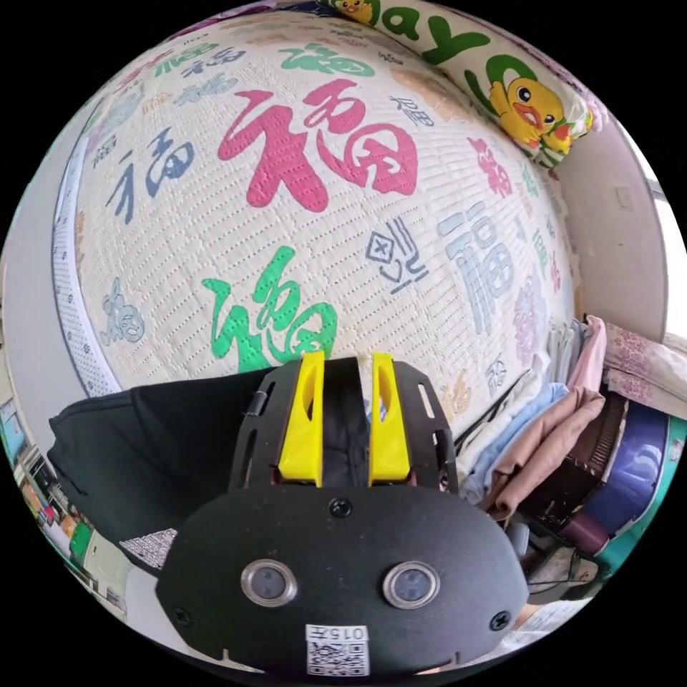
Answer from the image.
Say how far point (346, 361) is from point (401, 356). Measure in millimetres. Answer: Straight line: 55 millimetres.
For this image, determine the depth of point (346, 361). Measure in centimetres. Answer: Approximately 18.8 centimetres.
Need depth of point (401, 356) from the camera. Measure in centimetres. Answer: Looks like 19.3 centimetres.
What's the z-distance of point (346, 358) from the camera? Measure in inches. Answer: 7.2 inches or so.
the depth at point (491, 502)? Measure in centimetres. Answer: Around 17.1 centimetres.
